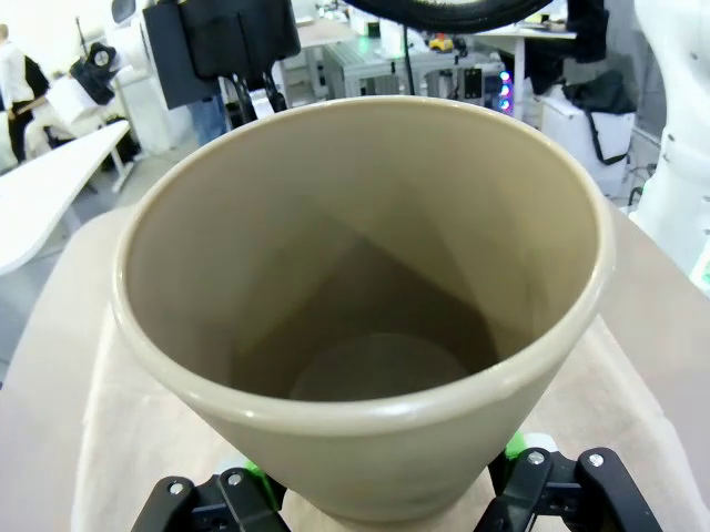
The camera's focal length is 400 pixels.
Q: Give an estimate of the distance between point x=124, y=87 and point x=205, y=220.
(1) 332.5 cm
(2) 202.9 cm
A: (1)
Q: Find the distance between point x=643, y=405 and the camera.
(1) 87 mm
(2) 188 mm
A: (2)
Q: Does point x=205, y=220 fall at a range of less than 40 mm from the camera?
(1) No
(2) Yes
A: (1)
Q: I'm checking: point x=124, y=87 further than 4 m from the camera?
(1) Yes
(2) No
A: (2)
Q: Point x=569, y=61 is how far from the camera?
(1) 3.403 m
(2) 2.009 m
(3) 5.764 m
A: (2)
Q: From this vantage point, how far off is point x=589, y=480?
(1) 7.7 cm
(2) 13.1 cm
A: (1)
